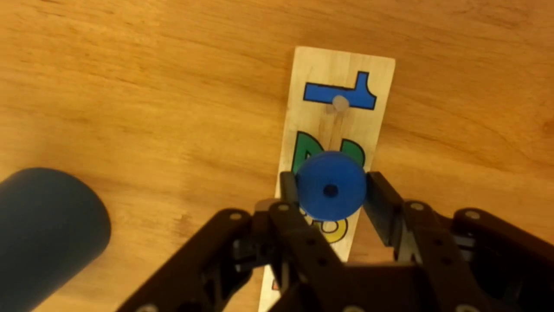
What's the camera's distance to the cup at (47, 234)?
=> The cup at (47, 234) sits about 17.6 centimetres away.
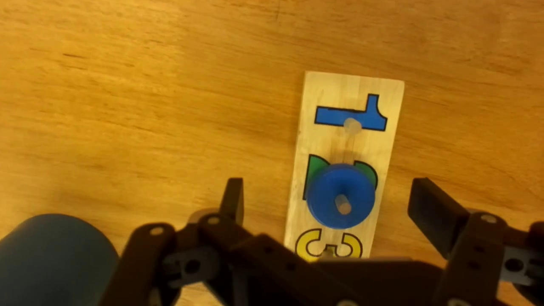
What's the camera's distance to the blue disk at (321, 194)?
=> The blue disk at (321, 194) sits about 17.6 centimetres away.
